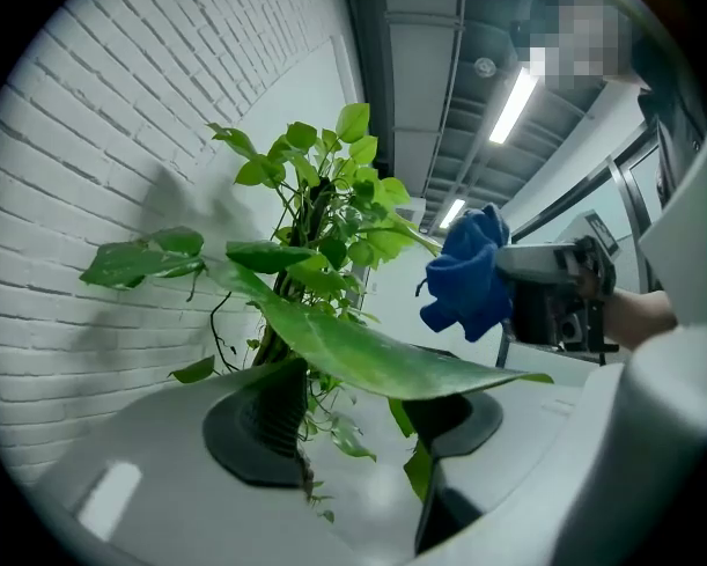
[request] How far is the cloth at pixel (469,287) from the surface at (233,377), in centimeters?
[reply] About 15.6 centimeters, straight-line.
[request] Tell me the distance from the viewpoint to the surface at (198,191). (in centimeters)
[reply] Roughly 38.7 centimeters.
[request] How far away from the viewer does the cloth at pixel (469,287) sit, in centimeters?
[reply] I'd estimate 12.1 centimeters.
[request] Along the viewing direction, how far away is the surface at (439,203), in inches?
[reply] The depth is 130.9 inches.
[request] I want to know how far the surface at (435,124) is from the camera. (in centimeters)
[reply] Looks like 141.0 centimeters.
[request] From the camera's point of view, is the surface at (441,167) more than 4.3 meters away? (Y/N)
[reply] N
